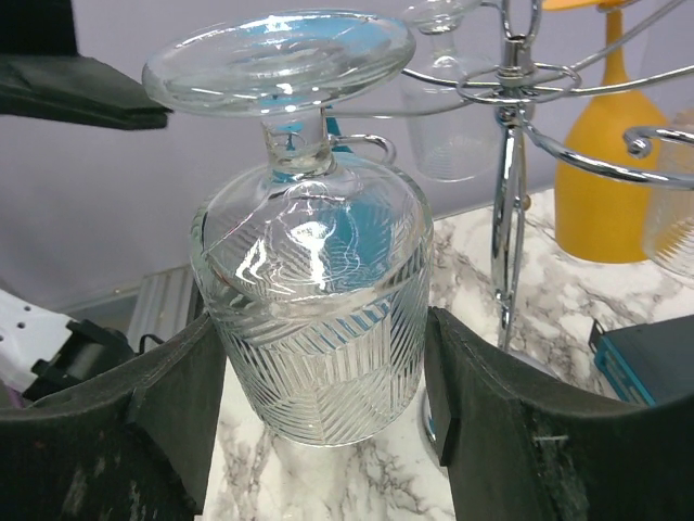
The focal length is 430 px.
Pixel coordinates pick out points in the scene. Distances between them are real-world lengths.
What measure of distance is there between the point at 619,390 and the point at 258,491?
0.355 metres

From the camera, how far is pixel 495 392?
8.4 cm

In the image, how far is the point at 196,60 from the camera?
0.282 feet

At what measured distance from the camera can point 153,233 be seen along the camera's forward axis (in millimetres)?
661

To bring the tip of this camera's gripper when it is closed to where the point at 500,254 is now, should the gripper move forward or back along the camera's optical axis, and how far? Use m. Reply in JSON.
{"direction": "forward", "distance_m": 0.083}

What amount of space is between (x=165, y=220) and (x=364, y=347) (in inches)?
24.45

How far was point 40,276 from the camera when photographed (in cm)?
67.4

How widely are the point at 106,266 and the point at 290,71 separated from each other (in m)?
0.718

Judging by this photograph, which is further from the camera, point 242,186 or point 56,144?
point 56,144

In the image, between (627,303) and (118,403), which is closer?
(118,403)

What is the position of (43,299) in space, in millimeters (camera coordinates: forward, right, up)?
(700, -511, -59)

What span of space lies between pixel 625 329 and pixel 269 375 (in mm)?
410

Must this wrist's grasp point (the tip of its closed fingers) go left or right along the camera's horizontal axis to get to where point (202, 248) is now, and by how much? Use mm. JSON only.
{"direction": "left", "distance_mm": 30}

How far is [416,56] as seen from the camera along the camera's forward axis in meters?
0.298

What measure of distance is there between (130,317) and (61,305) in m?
0.152

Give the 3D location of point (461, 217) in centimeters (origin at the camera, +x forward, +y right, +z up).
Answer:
(66.0, 17.2, 7.1)

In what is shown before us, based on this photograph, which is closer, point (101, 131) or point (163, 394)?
point (163, 394)

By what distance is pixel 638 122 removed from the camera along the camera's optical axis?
25.3cm

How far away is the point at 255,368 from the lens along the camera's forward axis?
0.114m

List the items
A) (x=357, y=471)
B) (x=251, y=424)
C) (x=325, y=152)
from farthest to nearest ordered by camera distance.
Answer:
(x=251, y=424)
(x=357, y=471)
(x=325, y=152)

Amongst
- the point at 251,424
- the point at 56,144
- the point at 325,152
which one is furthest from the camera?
the point at 56,144

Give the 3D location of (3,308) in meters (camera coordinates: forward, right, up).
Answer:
(0.368, -0.304, -0.040)

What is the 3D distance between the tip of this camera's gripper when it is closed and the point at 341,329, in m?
0.048

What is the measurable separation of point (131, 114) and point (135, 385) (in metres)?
0.076

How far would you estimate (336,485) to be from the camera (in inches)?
15.49

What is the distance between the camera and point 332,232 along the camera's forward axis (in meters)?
0.097

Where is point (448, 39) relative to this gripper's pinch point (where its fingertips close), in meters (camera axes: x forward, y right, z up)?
(0.128, 0.070, 0.166)
